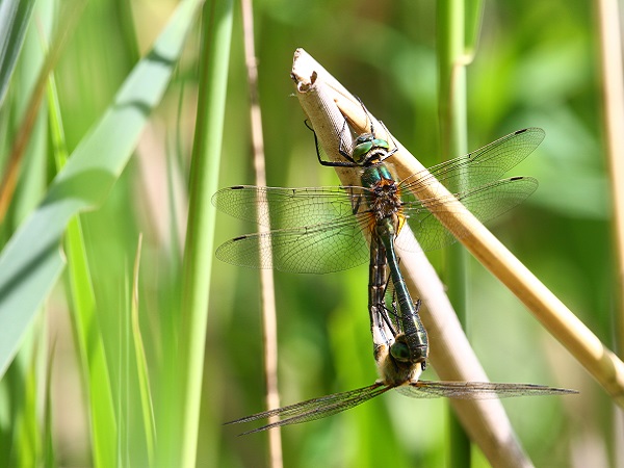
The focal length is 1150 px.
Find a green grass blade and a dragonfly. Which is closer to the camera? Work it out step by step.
Green grass blade: at (141, 365), depth ≈ 22.0 cm
Dragonfly: at (400, 382), depth ≈ 25.1 cm
Depths: 22.0 < 25.1
Answer: green grass blade
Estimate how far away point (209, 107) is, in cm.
21.6
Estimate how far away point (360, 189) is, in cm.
26.0
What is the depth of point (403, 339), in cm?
24.2
